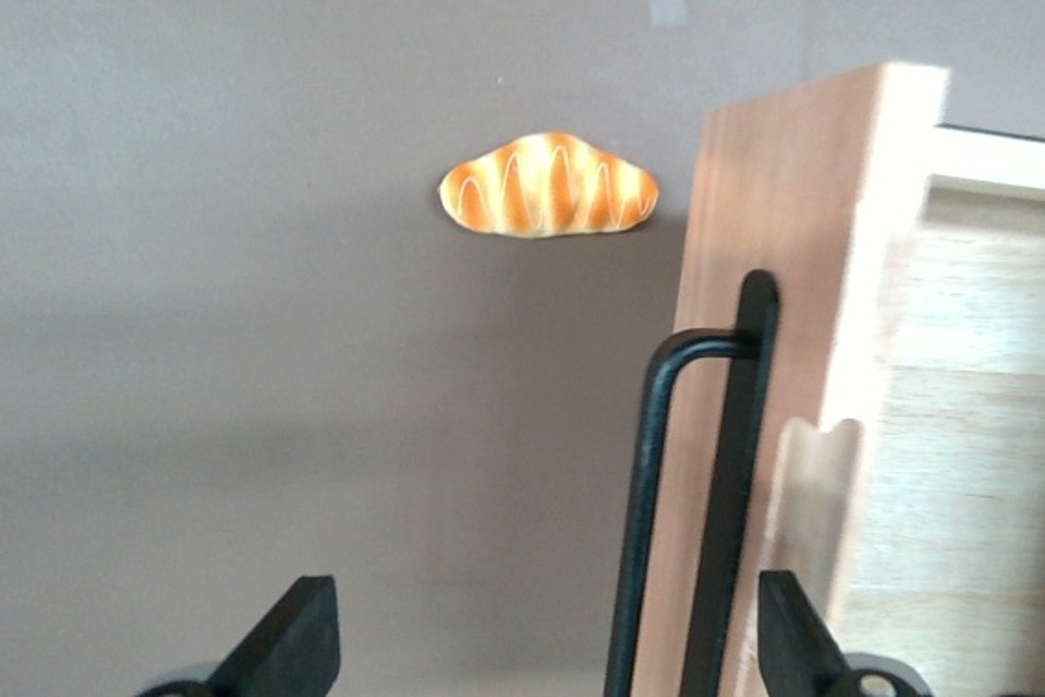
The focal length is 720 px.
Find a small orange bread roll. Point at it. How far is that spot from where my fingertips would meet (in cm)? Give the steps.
Where the fingertips would meet: at (542, 551), depth ≈ 16.3 cm
Small orange bread roll: at (546, 183), depth ≈ 42.7 cm
Ahead = object depth − fingertip depth = 42.7 − 16.3 = 26.4 cm
Right of the fingertips ≈ -1.7 cm
Down from the fingertips ≈ -13.5 cm
Straight-line distance = √(ahead² + right² + down²) = √(26.4² + (-1.7)² + (-13.5)²) = 29.7 cm
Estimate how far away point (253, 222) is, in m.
0.44
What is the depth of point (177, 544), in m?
0.47
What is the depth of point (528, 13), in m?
0.44
